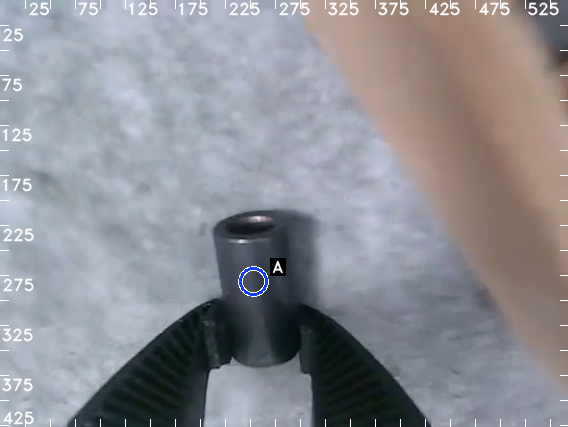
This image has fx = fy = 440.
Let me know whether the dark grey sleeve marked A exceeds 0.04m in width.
no
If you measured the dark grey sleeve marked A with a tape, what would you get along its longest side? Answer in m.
~0.039m
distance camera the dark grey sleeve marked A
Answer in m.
~0.103m
